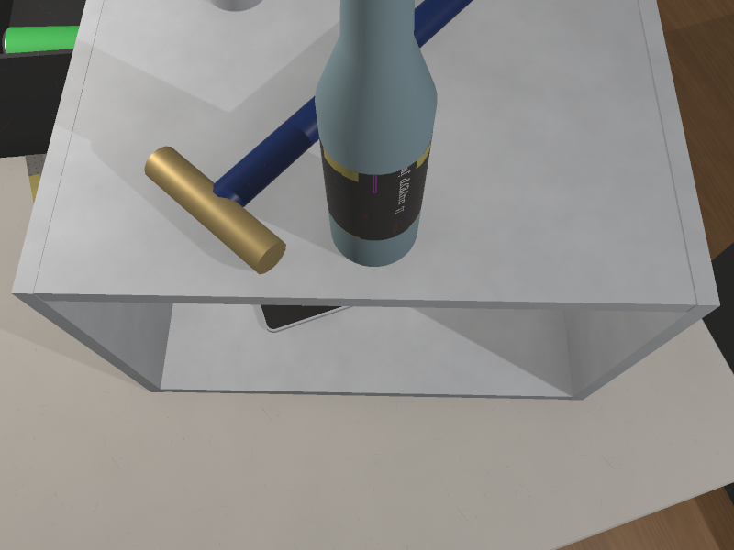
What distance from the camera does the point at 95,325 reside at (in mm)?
517

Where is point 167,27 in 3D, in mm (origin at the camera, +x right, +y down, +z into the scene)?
(-160, -198, 510)

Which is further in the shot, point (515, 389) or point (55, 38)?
point (55, 38)

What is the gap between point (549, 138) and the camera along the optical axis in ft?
1.53

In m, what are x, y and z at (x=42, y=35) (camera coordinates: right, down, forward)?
(-0.365, -0.270, 0.719)

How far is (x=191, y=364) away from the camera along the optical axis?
68.7cm

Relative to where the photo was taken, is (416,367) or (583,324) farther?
(416,367)

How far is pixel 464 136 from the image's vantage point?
0.47 metres

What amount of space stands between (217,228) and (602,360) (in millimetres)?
374

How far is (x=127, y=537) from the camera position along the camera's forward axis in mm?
634

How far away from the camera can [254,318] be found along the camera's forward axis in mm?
707

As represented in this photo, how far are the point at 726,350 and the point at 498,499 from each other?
896 mm

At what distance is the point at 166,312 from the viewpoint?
0.69 m

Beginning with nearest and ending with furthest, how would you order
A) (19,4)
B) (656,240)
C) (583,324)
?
(656,240), (583,324), (19,4)

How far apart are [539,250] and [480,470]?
0.32m

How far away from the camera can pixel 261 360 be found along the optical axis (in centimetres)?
68.8

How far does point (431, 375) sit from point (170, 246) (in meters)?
0.34

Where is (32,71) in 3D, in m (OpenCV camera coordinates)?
(-0.355, -0.216, 0.677)

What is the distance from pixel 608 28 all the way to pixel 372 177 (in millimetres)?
302

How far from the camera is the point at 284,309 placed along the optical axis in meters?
0.70

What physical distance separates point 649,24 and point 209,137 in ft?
1.17

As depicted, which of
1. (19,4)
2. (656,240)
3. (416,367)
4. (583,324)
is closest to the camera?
(656,240)

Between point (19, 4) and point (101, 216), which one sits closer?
point (101, 216)
